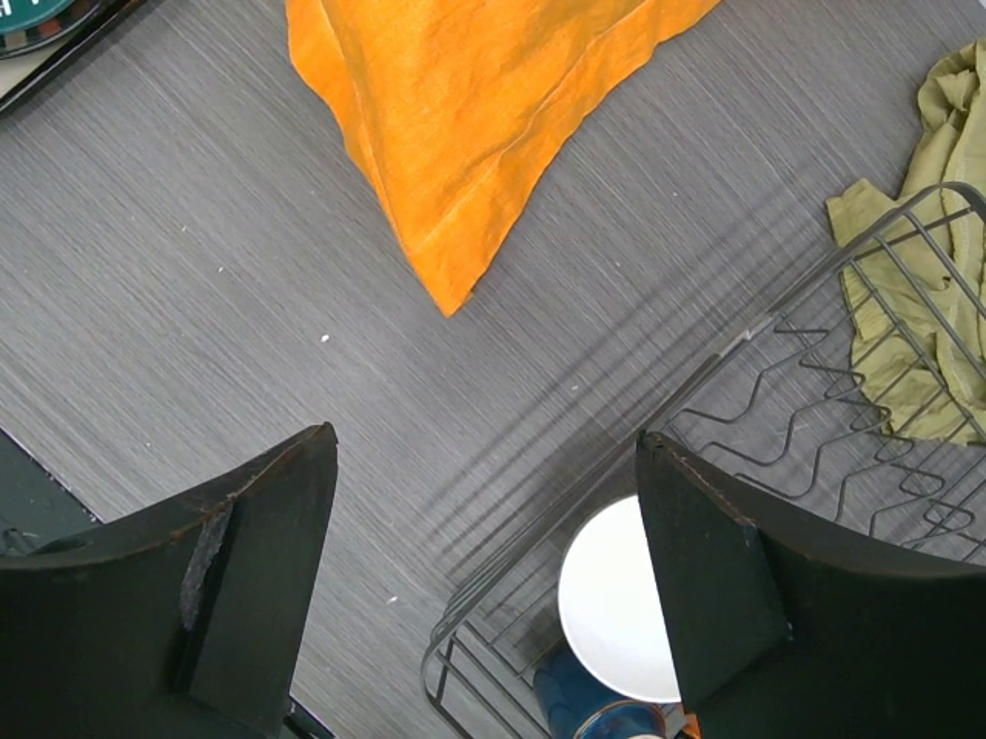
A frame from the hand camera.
In a 1x2 grid whose cells are indexed by increasing x, which cell contains the olive-green cloth at x=949, y=154, column 0 or column 1?
column 1

If the camera pans steadily, which direction, left or right, makes the olive-green cloth at x=949, y=154 drop out of view soonest?
left

